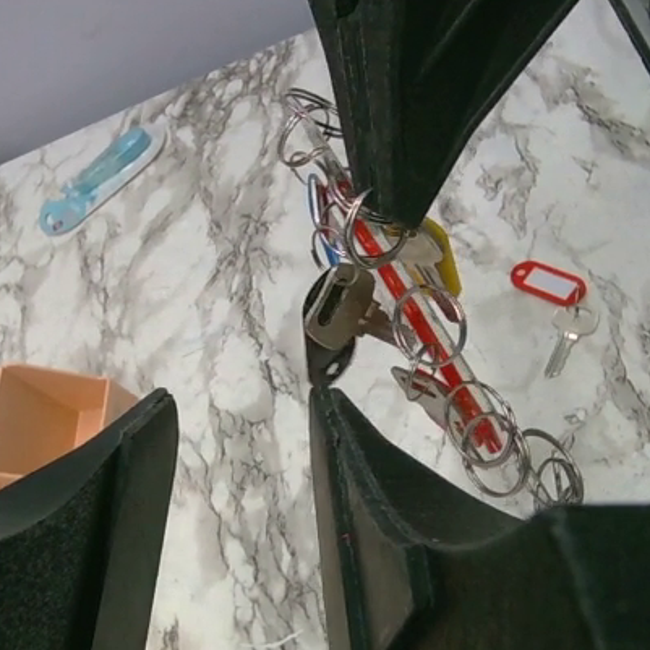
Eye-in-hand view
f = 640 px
### How far apart are the jaw tips and the red clip seen at (538, 279)?
about 318 mm

### How far apart are the jaw tips and the silver key seen at (576, 323)?
about 305 mm

